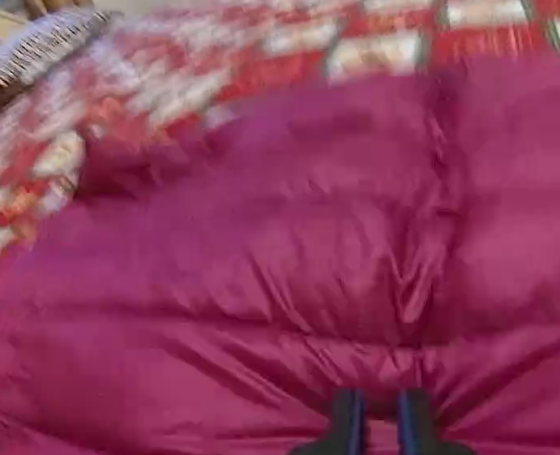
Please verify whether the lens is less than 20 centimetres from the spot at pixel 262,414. Yes
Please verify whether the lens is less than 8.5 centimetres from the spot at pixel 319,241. No
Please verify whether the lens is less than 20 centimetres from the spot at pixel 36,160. No
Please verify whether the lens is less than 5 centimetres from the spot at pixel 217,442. No
